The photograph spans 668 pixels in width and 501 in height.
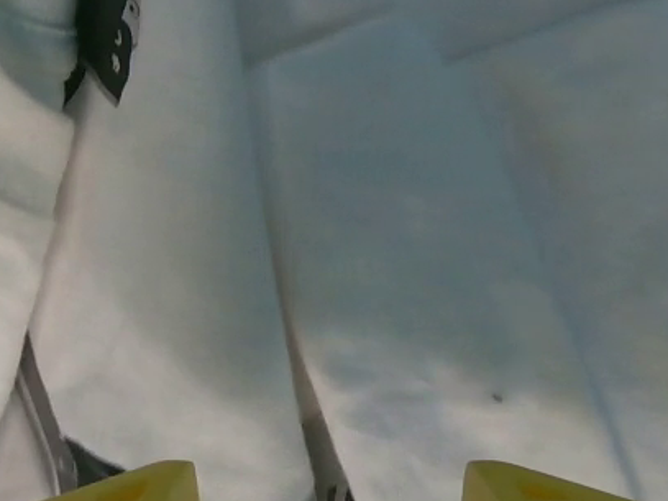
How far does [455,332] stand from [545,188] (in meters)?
0.036

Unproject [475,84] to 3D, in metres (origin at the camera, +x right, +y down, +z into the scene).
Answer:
(0.029, -0.034, 0.132)

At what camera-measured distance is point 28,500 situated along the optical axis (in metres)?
0.153

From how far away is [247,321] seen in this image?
143 mm

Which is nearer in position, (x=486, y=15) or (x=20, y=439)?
(x=486, y=15)

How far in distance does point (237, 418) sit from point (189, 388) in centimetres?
1.3

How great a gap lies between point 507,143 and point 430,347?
0.152ft

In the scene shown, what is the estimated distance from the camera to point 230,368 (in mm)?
145

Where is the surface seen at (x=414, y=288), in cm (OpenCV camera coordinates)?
(1.7, 0.8, 14.0)

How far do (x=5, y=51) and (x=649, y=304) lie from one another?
0.143 metres

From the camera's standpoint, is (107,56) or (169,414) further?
(169,414)

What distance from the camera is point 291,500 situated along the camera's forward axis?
14.6cm

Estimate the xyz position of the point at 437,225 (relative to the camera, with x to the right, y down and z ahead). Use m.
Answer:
(0.022, -0.005, 0.137)

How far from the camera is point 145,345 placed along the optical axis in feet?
0.477

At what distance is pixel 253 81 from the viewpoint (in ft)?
0.440

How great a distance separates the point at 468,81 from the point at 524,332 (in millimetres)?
55

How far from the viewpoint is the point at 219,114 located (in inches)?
5.33

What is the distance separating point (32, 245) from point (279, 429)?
70 mm

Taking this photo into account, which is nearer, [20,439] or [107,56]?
[107,56]

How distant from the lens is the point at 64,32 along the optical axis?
132 mm

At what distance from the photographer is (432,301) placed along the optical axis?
0.140 metres
